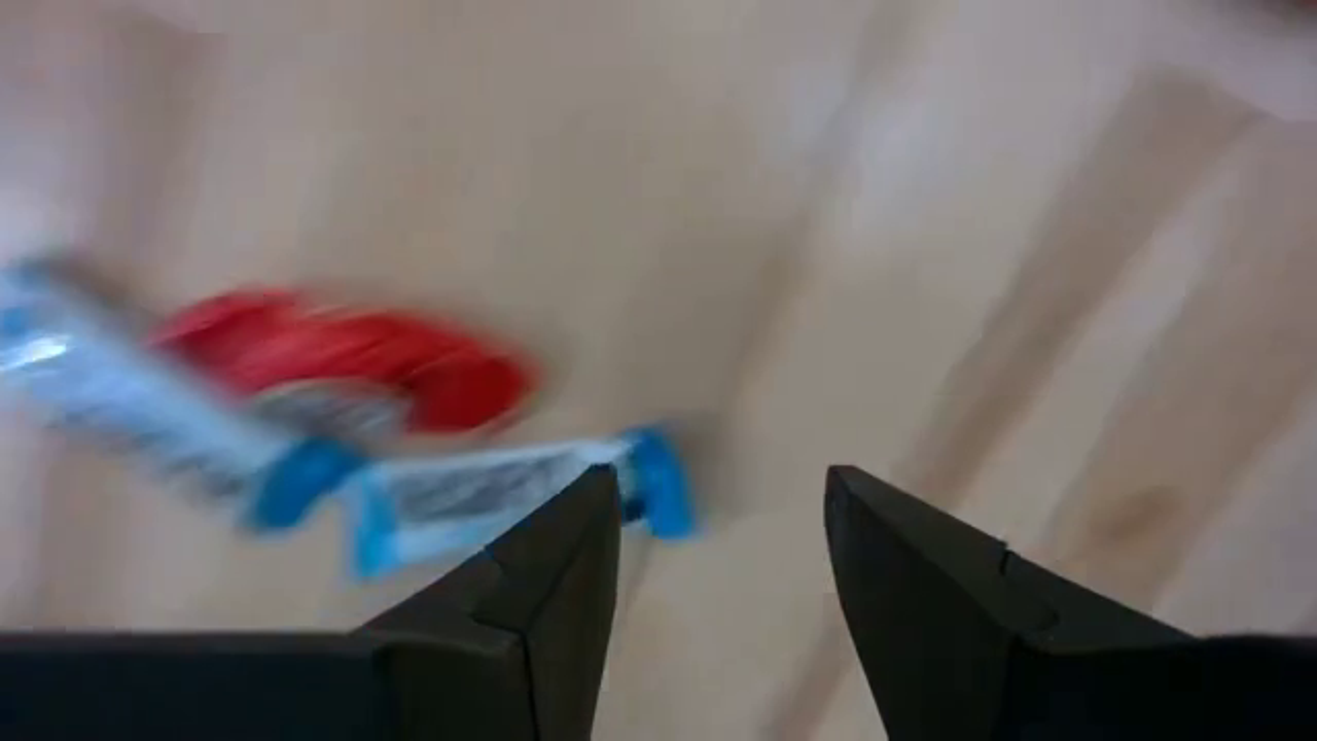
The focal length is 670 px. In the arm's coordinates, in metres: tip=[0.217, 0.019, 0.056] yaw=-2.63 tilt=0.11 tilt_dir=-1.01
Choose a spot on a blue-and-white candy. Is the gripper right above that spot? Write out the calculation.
Blue-and-white candy: at (515, 490)
Where the gripper would land: (706, 391)
Offset right in the picture ≈ -0.050 m
Offset up in the picture ≈ -0.025 m
Picture right, in the arm's axes = (cos(yaw), sin(yaw)) = (cos(-2.63), sin(-2.63)) = (-0.872, -0.490)
Picture up, in the arm's axes = (-sin(yaw), cos(yaw)) = (0.490, -0.872)
Move = offset right × picture right + offset up × picture up = -0.050 × (-0.872, -0.490) + (-0.025) × (0.490, -0.872) = (0.031, 0.046) m
Target = tip + move = (0.217, 0.019) + (0.031, 0.046) = (0.248, 0.065) m
Distance to move = √(0.031² + 0.046²) = 0.055 m
Lined up (within 0.02 m)? 0.055 ≥ 0.02, so no
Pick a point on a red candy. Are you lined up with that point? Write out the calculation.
Red candy: at (340, 369)
Where the gripper would land: (706, 391)
Offset right in the picture ≈ -0.088 m
Offset up in the picture ≈ 0.009 m
Picture right, in the arm's axes = (cos(yaw), sin(yaw)) = (cos(-2.63), sin(-2.63)) = (-0.872, -0.490)
Picture up, in the arm's axes = (-sin(yaw), cos(yaw)) = (0.490, -0.872)
Move = offset right × picture right + offset up × picture up = -0.088 × (-0.872, -0.490) + 0.009 × (0.490, -0.872) = (0.081, 0.035) m
Target = tip + move = (0.217, 0.019) + (0.081, 0.035) = (0.298, 0.054) m
Distance to move = √(0.081² + 0.035²) = 0.088 m
Lined up (within 0.02 m)? 0.088 ≥ 0.02, so no
